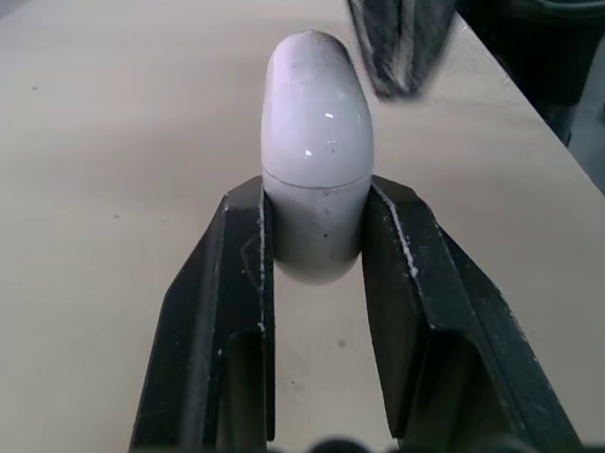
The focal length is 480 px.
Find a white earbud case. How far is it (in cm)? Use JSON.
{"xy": [312, 145], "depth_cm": 7.7}
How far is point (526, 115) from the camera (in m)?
0.276
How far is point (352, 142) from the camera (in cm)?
7.8
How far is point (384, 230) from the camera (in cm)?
7.6
